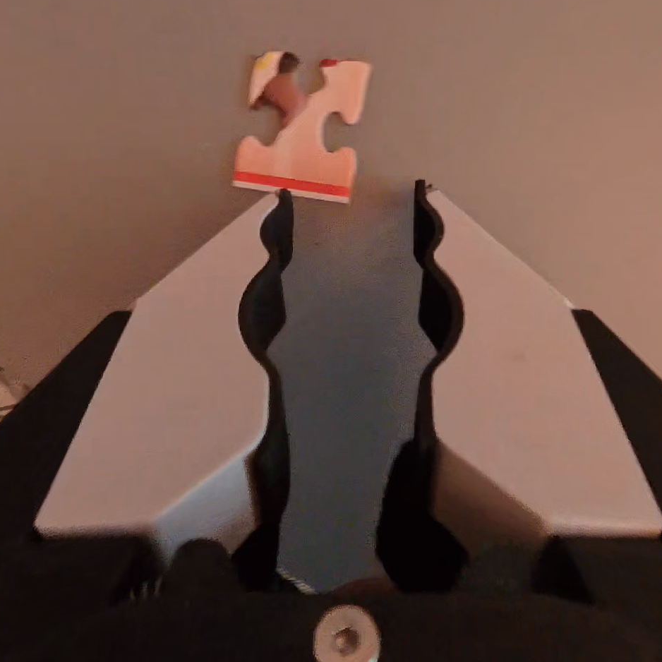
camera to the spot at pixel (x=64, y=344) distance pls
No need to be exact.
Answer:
Estimated at 18 cm.
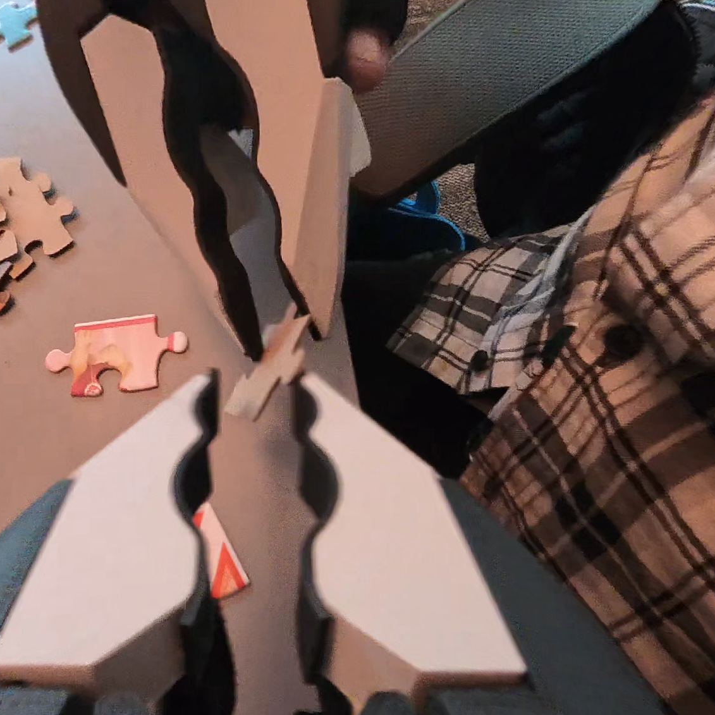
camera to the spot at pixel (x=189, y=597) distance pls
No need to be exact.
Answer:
Estimated at 6 cm.
